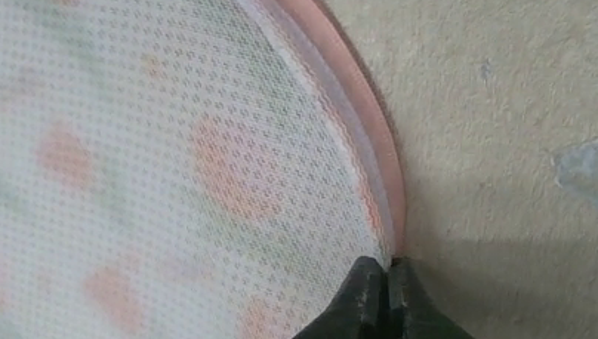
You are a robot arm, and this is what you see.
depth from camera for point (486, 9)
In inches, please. The depth is 5.3 inches.
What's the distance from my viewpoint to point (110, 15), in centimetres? The camera is 17.7 centimetres from point (110, 15).
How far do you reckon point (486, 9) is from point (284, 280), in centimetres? I'd say 8.2 centimetres.
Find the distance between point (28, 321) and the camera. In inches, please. The depth is 8.4 inches.
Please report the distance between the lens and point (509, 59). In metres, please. I'd estimate 0.134 metres.
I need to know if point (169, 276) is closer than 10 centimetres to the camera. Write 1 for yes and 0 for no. 0
